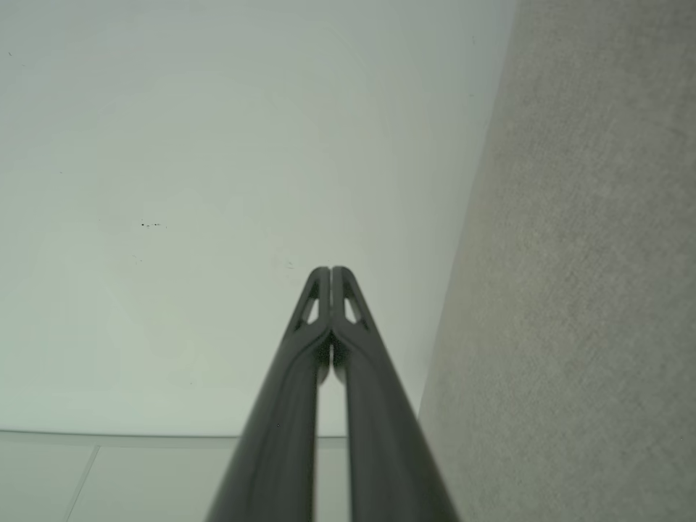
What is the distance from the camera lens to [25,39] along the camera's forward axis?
0.447 metres

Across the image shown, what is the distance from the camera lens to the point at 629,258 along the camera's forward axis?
16.7 cm

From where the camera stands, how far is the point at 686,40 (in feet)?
0.451

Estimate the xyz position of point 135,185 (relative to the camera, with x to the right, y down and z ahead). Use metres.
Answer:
(-0.347, -0.123, 0.552)

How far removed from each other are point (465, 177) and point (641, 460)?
0.482 meters

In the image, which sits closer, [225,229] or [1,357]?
[225,229]

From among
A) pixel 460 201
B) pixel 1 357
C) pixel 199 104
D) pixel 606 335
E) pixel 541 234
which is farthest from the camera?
pixel 1 357

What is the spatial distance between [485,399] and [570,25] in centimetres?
28.1

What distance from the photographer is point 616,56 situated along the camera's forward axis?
173 millimetres

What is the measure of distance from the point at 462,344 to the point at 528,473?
0.142m

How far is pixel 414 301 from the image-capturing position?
27.94 inches

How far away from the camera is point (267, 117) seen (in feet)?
1.720

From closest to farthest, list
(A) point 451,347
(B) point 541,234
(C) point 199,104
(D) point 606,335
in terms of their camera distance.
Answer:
(D) point 606,335 < (B) point 541,234 < (A) point 451,347 < (C) point 199,104

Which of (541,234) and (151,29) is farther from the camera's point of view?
(151,29)

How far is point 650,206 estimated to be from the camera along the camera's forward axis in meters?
0.156

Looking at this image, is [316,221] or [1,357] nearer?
[316,221]

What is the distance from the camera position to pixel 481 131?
0.541m

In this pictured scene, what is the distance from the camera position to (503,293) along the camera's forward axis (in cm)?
28.6

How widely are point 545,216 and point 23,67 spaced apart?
26.92 inches

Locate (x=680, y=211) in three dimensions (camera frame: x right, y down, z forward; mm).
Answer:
(132, -20, 143)

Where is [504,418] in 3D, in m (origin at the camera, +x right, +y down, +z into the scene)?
(0.122, 0.123, 0.282)

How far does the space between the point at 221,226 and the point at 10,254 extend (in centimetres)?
40.5

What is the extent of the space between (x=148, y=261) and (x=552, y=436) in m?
0.638
